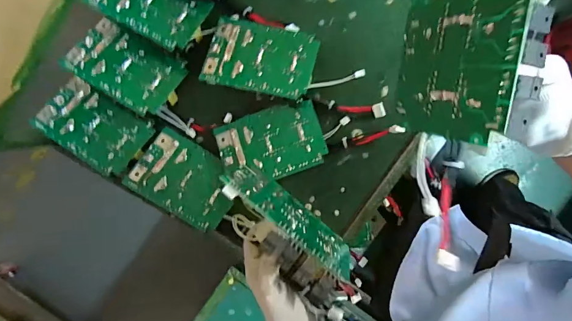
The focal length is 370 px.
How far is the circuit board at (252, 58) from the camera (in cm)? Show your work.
Edges: (208, 49), (313, 69)
Actual size ~ 16.6 cm
Size in pixels = sqrt((313 - 208)**2 + (69 - 49)**2) = 107 px
Depth = focal length * actual size / size in pixels = 370 * 16.6 / 107 = 57.4 cm
